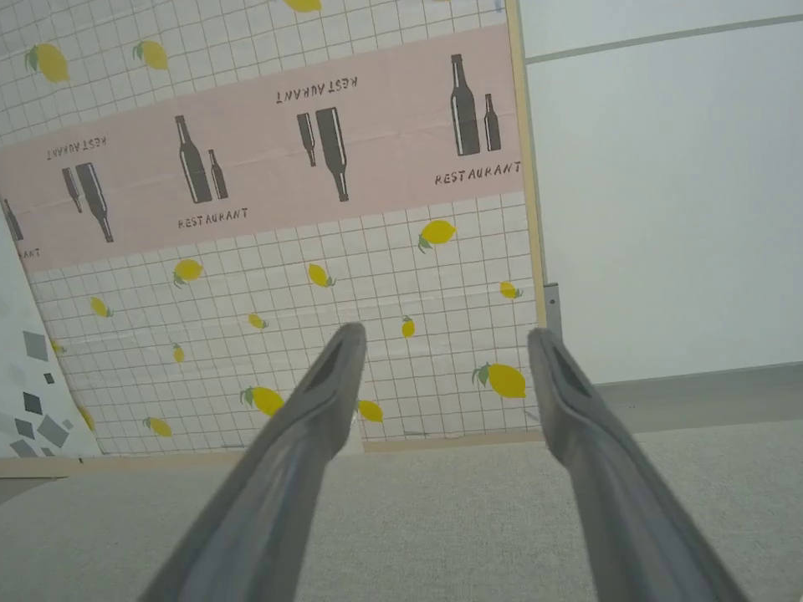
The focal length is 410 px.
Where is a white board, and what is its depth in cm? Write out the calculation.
Location: (753, 149)
Edge pixels: (743, 30), (782, 362)
Span in pixels = √((782 - 743)² + (362 - 30)²) = 334 px
Real span ≈ 72.6 cm
Distance = focal length × real span / span in pixels = 410 × 72.6 / 334 = 89.1 cm
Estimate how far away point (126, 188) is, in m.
0.867
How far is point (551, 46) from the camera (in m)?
0.839
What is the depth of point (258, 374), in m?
0.949
